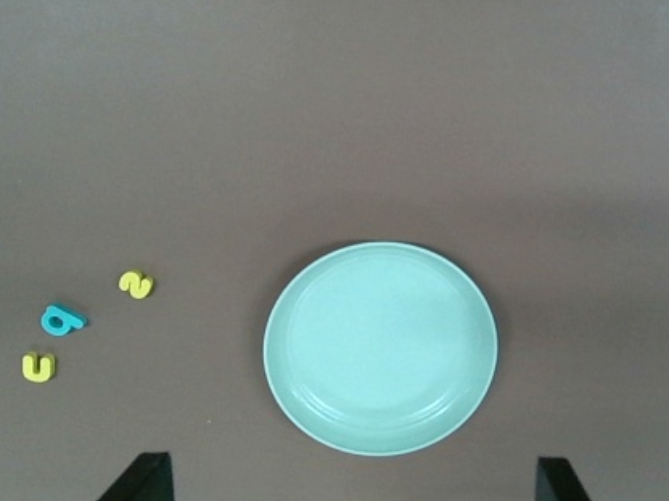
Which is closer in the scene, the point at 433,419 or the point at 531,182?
the point at 531,182

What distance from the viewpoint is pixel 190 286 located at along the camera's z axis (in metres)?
0.54

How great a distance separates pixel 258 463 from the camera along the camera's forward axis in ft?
1.93

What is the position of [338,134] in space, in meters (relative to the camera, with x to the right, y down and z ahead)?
(0.004, -0.093, 0.499)

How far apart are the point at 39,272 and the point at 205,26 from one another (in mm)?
246

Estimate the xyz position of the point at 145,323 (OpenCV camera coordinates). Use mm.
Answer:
(-160, 63, 552)

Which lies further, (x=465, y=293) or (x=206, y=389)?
(x=206, y=389)

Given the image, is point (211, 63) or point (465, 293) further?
point (465, 293)

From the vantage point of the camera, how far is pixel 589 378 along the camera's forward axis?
1.801 feet

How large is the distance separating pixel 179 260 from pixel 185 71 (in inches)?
6.06

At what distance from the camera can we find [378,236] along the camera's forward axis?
0.52 metres

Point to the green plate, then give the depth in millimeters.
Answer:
(383, 347), 547 millimeters

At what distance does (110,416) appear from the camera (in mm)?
579

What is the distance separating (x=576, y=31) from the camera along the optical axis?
0.47 meters

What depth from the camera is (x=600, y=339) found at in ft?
1.76

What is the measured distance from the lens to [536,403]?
0.56m

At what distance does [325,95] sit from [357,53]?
1.60 inches

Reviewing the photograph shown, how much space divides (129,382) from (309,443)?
6.65 inches
